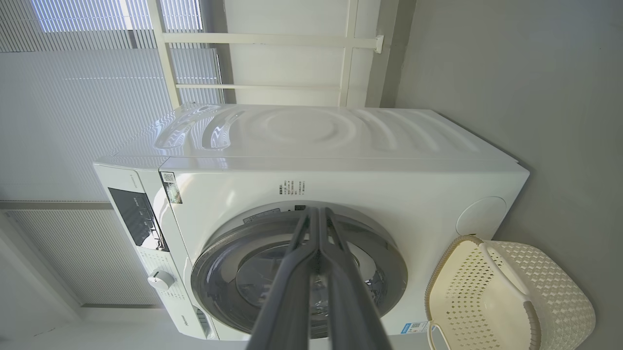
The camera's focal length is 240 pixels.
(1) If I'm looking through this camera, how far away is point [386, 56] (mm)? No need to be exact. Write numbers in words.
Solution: nine hundred forty-eight millimetres
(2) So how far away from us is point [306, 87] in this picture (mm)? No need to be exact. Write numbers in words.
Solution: one thousand seventy-six millimetres
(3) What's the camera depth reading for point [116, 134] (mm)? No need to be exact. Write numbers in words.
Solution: one thousand one hundred fifty-four millimetres
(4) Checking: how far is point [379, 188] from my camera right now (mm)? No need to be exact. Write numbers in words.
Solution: four hundred fifteen millimetres
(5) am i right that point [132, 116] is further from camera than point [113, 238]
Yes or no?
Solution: no
